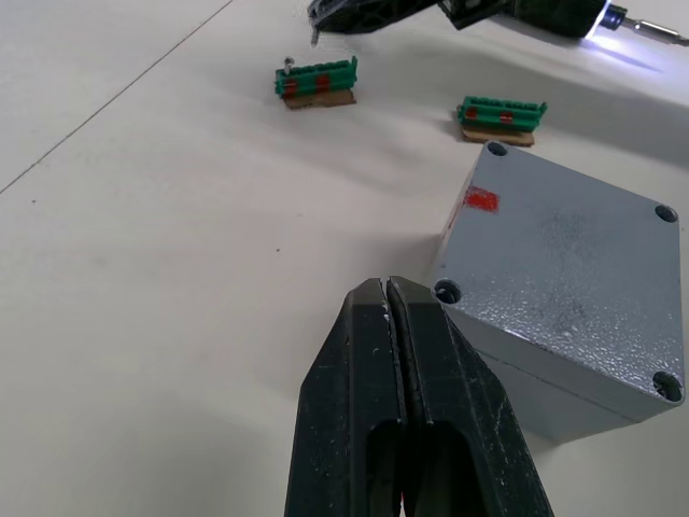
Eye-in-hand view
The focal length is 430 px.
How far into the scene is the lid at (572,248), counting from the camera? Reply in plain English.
Seen from the camera, the lid at (572,248) lies at a depth of 12.0 cm.
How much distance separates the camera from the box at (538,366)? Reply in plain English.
Along the camera's viewing axis, the box at (538,366) is 10.7 cm out.
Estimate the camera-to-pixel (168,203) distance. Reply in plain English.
The distance from the camera to pixel (168,203) is 17.5 cm.
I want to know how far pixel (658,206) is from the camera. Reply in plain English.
Measured from the camera, pixel (658,206) is 13.4 cm away.
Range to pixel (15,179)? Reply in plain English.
In this image, the depth of pixel (15,179) is roughly 17.6 cm.
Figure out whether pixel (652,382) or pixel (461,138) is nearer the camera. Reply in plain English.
Between pixel (461,138) and pixel (652,382), the lens is nearest to pixel (652,382).
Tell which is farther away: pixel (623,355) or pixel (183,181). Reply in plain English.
Checking pixel (623,355) against pixel (183,181), the farther from the camera turns out to be pixel (183,181).
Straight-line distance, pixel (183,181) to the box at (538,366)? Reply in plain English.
Pixel (183,181) and the box at (538,366) sit about 15.5 cm from each other.
